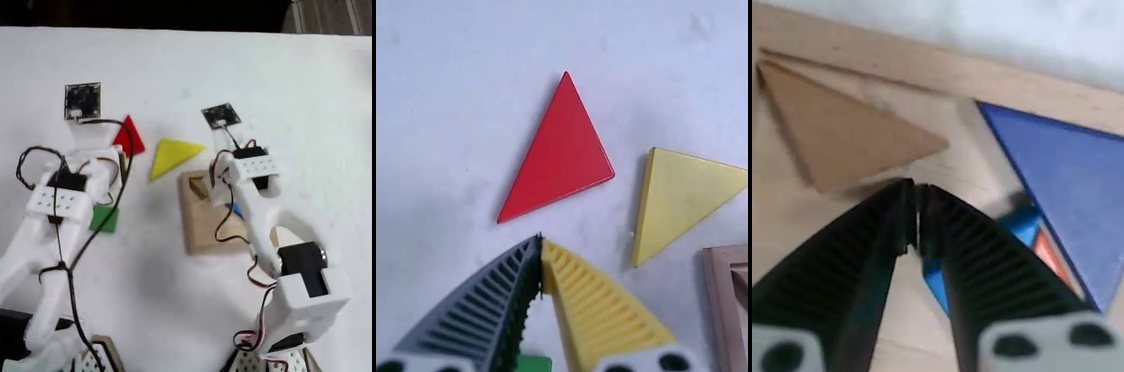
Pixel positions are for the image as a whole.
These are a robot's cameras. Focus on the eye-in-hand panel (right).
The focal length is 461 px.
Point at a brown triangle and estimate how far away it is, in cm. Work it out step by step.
Pixel: (843, 128)
Endpoints: (815, 188), (855, 97)
Size in pixels = sqrt((855 - 815)^2 + (188 - 97)^2) = 99 px
True size: about 2.4 cm
Distance from the camera = focal length * true size / size in pixels = 461 * 2.4 / 99 = 11.2 cm
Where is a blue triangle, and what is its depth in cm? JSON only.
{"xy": [1079, 179], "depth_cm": 11.4}
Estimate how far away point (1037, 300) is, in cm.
8.6
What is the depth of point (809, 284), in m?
0.089
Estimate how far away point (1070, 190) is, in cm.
11.4
